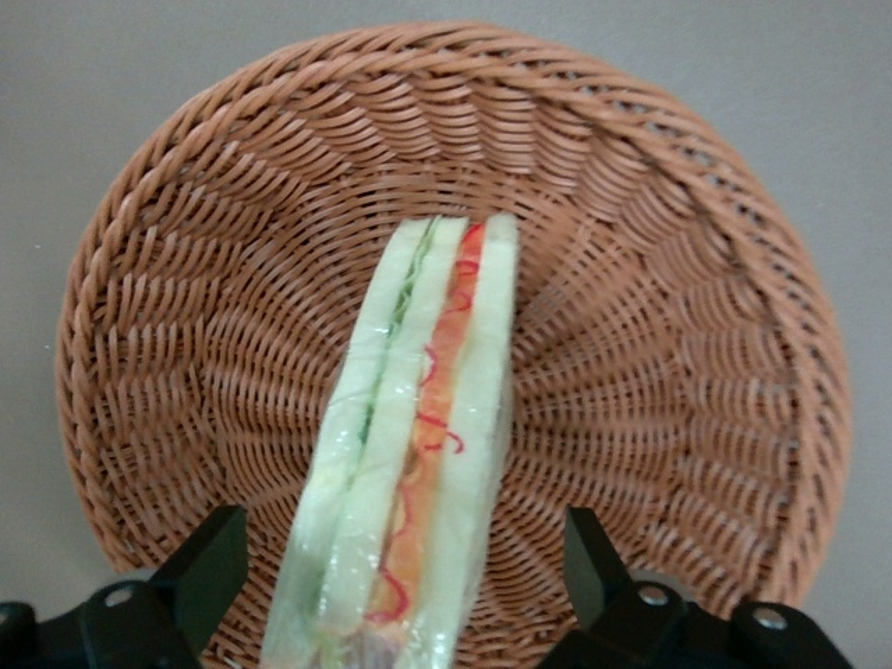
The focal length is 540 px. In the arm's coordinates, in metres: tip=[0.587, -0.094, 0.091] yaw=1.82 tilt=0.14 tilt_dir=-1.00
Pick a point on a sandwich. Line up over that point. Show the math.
Sandwich: pixel (418, 460)
Spot straight below the gripper: (409, 514)
Error right in the image ≈ 0.004 m
Error up in the image ≈ 0.022 m
Image right, in the arm's axes = (cos(yaw), sin(yaw)) = (cos(1.82), sin(1.82)) = (-0.247, 0.969)
Image up, in the arm's axes = (-sin(yaw), cos(yaw)) = (-0.969, -0.247)
Move = error right × image right + error up × image up = 0.004 × (-0.247, 0.969) + 0.022 × (-0.969, -0.247) = (-0.022, -0.002) m
Target = tip + move = (0.587, -0.094) + (-0.022, -0.002) = (0.565, -0.096) m
Length of the move = √((-0.022)² + (-0.002)²) = 0.022 m
Lined up already (within 0.02 m)? 0.022 ≥ 0.02, so no
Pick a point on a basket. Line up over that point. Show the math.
Basket: pixel (209, 321)
Spot straight below the gripper: (409, 514)
Error right in the image ≈ -0.107 m
Error up in the image ≈ 0.045 m
Image right, in the arm's axes = (cos(yaw), sin(yaw)) = (cos(1.82), sin(1.82)) = (-0.247, 0.969)
Image up, in the arm's axes = (-sin(yaw), cos(yaw)) = (-0.969, -0.247)
Move = error right × image right + error up × image up = -0.107 × (-0.247, 0.969) + 0.045 × (-0.969, -0.247) = (-0.017, -0.115) m
Target = tip + move = (0.587, -0.094) + (-0.017, -0.115) = (0.570, -0.209) m
Length of the move = √((-0.017)² + (-0.115)²) = 0.116 m
Lined up already (within 0.02 m)? 0.116 ≥ 0.02, so no
